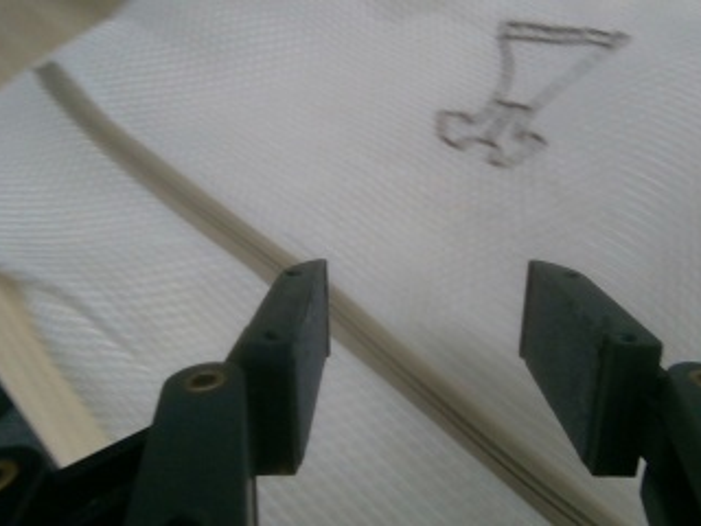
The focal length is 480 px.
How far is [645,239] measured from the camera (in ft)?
0.539

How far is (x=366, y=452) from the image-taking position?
0.146 meters

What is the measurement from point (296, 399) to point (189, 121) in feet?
0.568

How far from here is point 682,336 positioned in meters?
0.149

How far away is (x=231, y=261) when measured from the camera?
18.1 centimetres

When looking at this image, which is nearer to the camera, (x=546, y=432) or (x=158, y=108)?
(x=546, y=432)

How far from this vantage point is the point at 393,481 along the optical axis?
0.142 metres

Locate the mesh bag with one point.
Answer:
[380, 198]

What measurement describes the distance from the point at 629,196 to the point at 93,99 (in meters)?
0.235

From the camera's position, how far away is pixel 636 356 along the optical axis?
68 mm

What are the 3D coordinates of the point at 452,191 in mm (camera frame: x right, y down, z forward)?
(39, -27, 178)

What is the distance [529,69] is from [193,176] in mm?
148

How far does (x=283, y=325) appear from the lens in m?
0.077

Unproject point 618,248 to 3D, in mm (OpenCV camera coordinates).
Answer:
(96, -5, 164)

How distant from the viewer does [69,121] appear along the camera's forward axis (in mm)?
223

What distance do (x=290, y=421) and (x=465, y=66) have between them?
179mm

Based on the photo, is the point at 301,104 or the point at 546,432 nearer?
the point at 546,432
